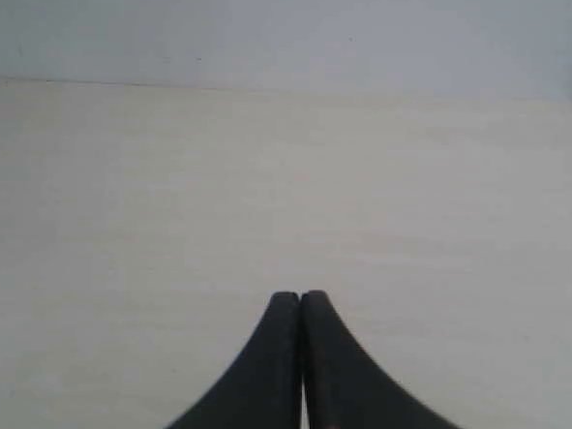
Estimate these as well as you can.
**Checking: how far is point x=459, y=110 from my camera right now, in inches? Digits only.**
25.8

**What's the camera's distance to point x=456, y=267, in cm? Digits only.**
40.2

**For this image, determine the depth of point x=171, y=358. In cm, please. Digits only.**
32.3

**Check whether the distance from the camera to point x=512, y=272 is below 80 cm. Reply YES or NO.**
YES.

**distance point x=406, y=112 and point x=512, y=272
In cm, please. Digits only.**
31.0

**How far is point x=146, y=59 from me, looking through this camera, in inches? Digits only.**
26.2

